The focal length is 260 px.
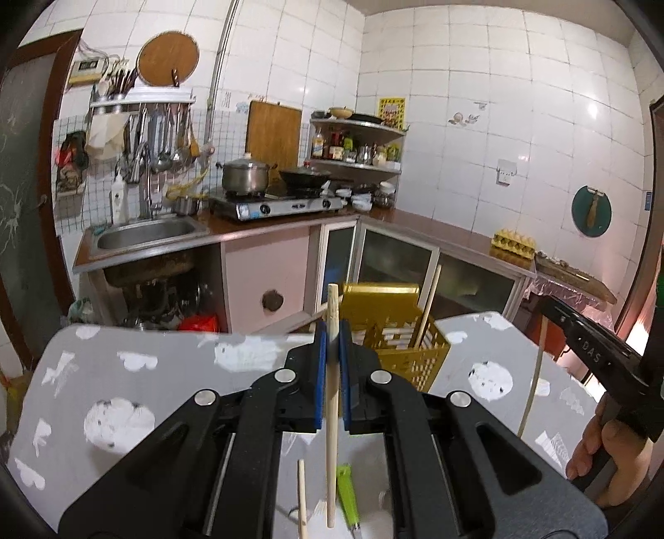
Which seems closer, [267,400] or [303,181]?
[267,400]

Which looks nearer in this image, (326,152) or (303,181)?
(303,181)

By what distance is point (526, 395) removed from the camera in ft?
1.074

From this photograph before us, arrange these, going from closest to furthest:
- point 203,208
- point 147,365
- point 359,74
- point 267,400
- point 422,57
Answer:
1. point 267,400
2. point 147,365
3. point 203,208
4. point 422,57
5. point 359,74

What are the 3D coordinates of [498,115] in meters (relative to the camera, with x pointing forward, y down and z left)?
(1.295, -1.048, -1.168)

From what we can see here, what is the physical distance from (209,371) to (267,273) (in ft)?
3.131

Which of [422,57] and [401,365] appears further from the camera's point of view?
[422,57]

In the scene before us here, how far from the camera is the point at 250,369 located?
0.358m

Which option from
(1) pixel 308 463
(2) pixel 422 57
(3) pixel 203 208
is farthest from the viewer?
(2) pixel 422 57

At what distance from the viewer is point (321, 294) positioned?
159.1 centimetres

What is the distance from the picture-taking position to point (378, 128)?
5.661ft

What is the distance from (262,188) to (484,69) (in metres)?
1.814

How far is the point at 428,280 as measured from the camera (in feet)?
4.552

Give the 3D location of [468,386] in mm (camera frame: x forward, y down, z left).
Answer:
(364, 212, -237)

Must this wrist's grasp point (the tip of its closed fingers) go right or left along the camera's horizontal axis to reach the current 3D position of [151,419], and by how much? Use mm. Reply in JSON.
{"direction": "left", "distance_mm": 238}

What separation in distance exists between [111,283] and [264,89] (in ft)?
4.743

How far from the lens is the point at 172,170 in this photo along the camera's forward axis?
1.115 meters

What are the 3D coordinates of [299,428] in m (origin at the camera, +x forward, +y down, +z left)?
(0.063, 0.047, 0.009)

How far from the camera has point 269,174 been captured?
1.610 m

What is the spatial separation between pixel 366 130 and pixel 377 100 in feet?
1.387

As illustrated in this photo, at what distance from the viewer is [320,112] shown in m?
1.713

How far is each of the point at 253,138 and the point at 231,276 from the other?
93.3cm

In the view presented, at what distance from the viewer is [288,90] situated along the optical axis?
1.498 m

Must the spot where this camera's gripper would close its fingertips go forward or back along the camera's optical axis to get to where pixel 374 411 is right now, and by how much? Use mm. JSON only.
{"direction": "back", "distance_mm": 66}

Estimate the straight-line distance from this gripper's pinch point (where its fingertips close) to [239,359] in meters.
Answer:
0.305

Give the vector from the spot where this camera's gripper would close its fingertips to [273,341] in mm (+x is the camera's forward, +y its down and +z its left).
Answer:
(294, 100, 102)

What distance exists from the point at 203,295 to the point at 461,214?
1.780m
